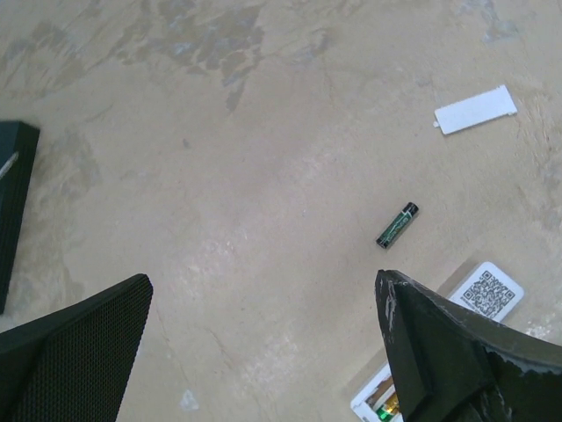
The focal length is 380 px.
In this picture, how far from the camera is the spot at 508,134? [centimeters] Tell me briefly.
Somewhere near 30.4 cm.

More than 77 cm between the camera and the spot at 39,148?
No.

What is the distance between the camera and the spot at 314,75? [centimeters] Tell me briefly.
It's 35.5 cm away.

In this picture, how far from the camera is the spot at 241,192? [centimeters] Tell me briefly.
I'd say 34.7 cm.

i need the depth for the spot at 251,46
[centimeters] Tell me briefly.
Somewhere near 37.7 cm.

